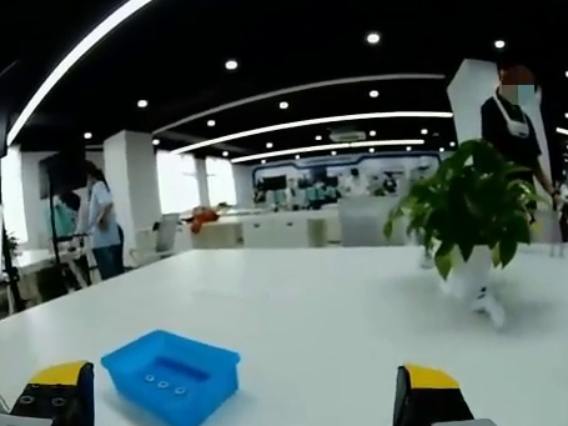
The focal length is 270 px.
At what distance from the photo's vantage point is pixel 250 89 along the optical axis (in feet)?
11.26

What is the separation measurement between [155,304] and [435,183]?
28.28 inches

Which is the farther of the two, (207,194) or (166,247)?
(207,194)

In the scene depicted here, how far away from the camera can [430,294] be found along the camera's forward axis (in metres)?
0.54

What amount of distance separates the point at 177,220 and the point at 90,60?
198.6 cm

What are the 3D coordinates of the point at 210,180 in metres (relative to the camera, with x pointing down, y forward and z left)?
(-0.655, 5.030, 1.433)

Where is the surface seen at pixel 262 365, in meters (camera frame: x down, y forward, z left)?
(0.224, 0.343, 0.025)

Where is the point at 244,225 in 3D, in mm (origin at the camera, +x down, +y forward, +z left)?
(138, 2899, 442)

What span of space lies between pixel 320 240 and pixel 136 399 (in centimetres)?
308.6

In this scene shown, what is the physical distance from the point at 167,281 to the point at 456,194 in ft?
2.78

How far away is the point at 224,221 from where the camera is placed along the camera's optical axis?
10.588ft

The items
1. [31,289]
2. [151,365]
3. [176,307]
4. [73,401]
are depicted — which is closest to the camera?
[73,401]

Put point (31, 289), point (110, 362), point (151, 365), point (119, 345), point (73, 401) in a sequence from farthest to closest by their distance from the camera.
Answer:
point (31, 289) > point (119, 345) > point (151, 365) > point (110, 362) > point (73, 401)

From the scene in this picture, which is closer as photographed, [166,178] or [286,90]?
[286,90]

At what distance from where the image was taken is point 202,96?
3372 millimetres

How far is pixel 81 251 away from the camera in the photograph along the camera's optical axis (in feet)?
5.72

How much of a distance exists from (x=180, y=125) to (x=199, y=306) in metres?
4.37

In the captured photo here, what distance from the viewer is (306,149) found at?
5209 millimetres

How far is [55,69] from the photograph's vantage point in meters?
1.35

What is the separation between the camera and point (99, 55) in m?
1.82

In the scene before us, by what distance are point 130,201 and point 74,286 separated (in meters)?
1.95

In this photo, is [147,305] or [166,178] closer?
[147,305]

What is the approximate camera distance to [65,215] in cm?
141.1
